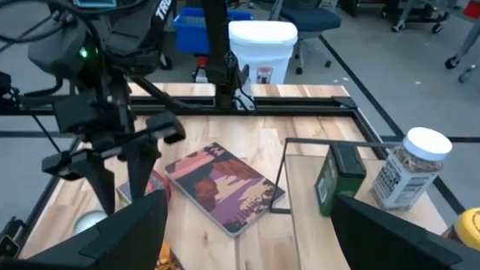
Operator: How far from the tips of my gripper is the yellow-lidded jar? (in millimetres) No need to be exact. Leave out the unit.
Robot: 222
